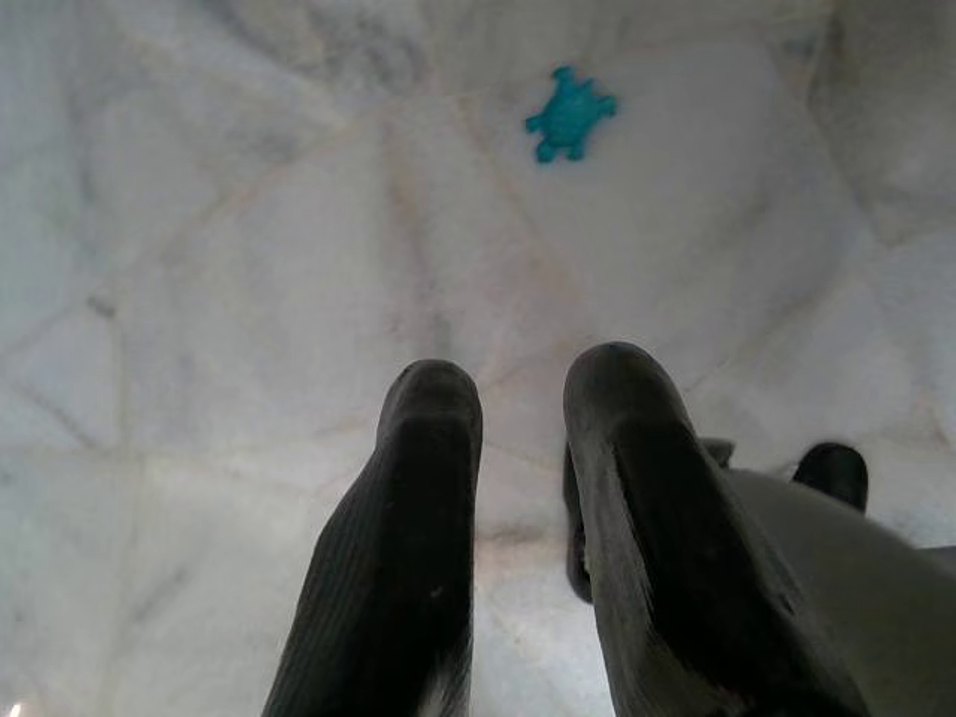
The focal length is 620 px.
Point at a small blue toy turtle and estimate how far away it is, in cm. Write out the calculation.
Position in the image: (572, 111)
Edge pixels: (544, 162), (591, 79)
Size in pixels = √((591 - 544)² + (162 - 79)²) = 95 px
True size ≈ 9.1 cm
Depth = focal length × true size / size in pixels = 620 × 9.1 / 95 = 59.4 cm
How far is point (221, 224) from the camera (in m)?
0.635
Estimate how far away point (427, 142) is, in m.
0.613
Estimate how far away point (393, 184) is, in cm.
61.8
